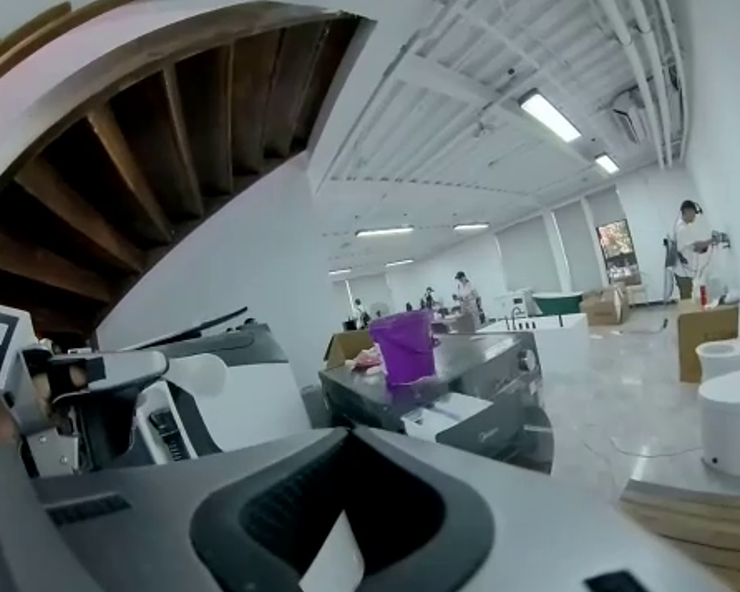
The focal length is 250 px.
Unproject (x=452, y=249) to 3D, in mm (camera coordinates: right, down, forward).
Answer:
(1762, -1000, 5217)

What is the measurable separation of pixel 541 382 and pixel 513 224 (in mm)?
5317

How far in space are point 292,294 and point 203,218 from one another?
0.866 meters

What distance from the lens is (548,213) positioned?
4523 mm

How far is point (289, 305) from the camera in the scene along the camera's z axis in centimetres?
184.4

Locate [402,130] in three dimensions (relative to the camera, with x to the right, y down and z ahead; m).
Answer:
(0.325, -1.609, 2.181)

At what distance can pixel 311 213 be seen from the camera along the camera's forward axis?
6.713 ft

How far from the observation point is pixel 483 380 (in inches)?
22.91

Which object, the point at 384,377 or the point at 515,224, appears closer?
the point at 384,377

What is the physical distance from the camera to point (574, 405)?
1.851 m

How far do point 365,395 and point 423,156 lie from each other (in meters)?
2.933

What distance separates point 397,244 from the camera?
4.914 metres

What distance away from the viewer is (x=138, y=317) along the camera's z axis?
1.278 metres

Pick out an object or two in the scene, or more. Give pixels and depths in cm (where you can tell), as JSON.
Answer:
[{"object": "tub", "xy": [404, 345], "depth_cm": 58.5}, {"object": "drawer", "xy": [467, 415]}]

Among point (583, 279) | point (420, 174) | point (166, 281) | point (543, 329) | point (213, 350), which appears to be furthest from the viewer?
point (583, 279)

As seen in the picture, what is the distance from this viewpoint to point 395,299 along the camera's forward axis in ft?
18.464

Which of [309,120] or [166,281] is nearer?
[166,281]

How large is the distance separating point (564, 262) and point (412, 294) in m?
3.313
